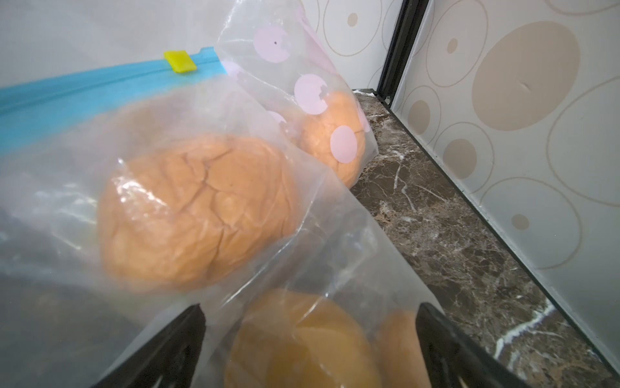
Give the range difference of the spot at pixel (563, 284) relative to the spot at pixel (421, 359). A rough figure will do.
~0.11m
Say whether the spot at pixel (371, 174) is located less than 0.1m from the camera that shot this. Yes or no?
no
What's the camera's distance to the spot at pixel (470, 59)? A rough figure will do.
~0.30m
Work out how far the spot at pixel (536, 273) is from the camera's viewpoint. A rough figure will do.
~0.25m
